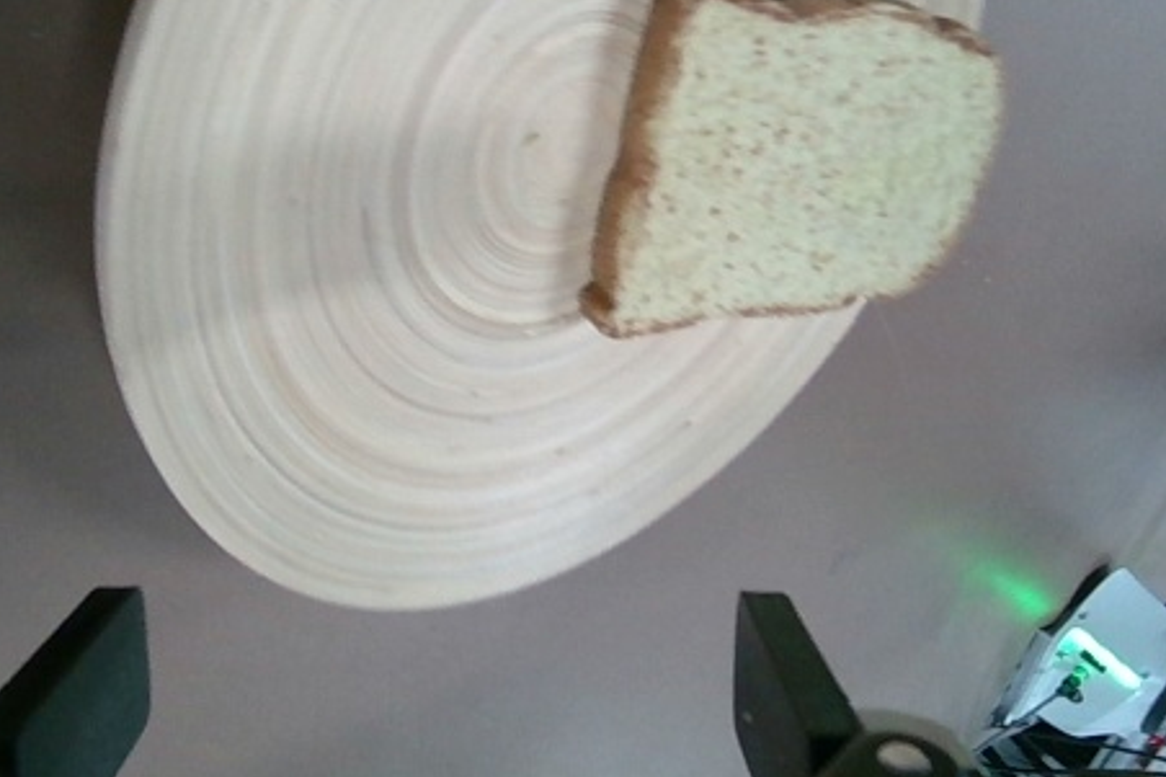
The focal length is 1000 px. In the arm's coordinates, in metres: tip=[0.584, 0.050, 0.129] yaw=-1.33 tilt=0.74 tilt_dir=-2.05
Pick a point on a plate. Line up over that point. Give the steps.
Plate: pixel (370, 210)
Spot straight below the gripper: (212, 355)
Error right in the picture ≈ 0.054 m
Error up in the picture ≈ 0.014 m
Picture right, in the arm's axes = (cos(yaw), sin(yaw)) = (cos(-1.33), sin(-1.33)) = (0.238, -0.971)
Picture up, in the arm's axes = (-sin(yaw), cos(yaw)) = (0.971, 0.238)
Move = error right · picture right + error up · picture up = 0.054 · (0.238, -0.971) + 0.014 · (0.971, 0.238) = (0.026, -0.049) m
New position = tip + move = (0.584, 0.050) + (0.026, -0.049) = (0.610, 0.001) m
Length of the move = √(0.026² + (-0.049)²) = 0.055 m
Already lined up (within 0.02 m)? 0.055 ≥ 0.02, so no
